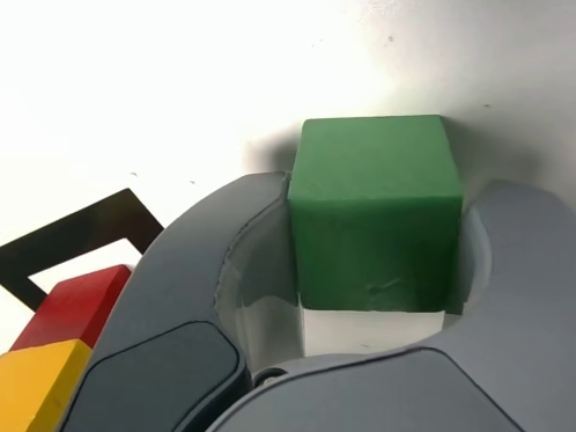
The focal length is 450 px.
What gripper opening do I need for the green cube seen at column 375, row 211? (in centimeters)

About 3.8 centimeters.

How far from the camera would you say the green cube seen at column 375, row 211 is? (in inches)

It's about 3.9 inches away.

